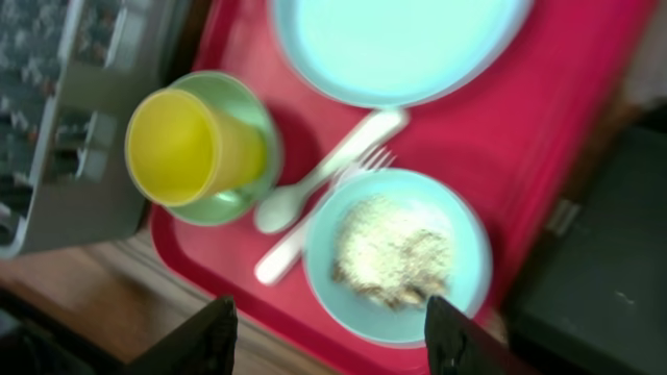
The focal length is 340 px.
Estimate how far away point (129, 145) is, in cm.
23.1
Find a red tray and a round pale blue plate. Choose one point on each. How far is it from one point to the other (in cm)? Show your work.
Red tray: at (492, 139), depth ≈ 24.5 cm
Round pale blue plate: at (383, 52), depth ≈ 26.3 cm
Difference across the image ≈ 10.4 cm
Depth difference = 26.3 − 24.5 = 1.8 cm
Straight-line distance = √(difference across the image² + depth difference²) = √(10.4² + 1.8²) = 10.6 cm
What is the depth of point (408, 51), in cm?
25.7
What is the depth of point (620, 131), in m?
0.222
